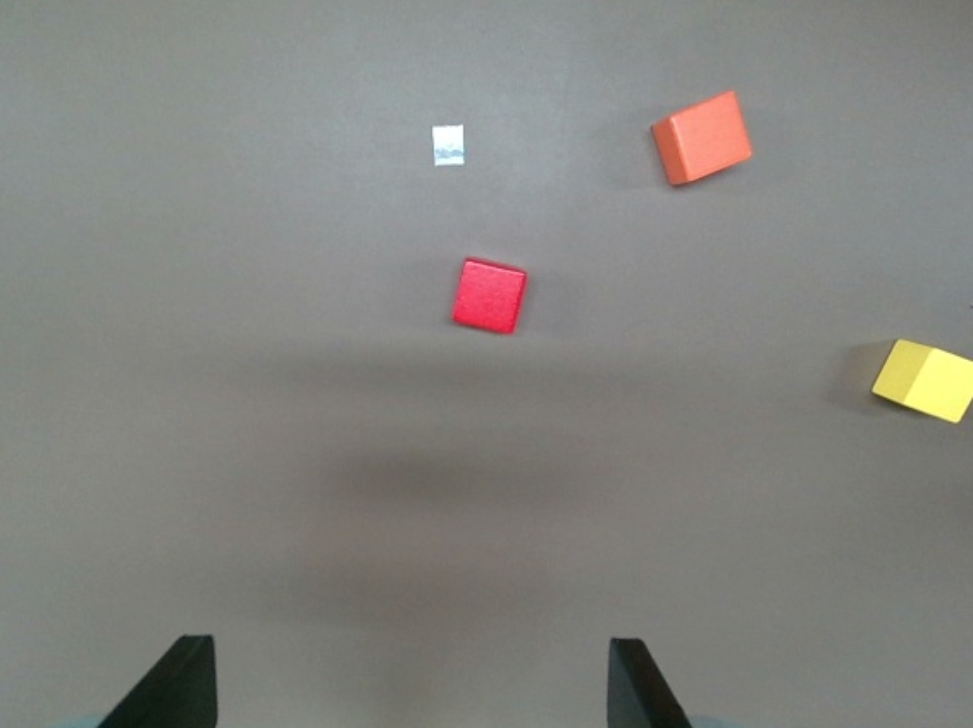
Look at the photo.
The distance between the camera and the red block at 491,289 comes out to 52.1 cm.
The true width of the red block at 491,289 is 5.0 cm.
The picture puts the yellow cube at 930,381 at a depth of 52.4 cm.
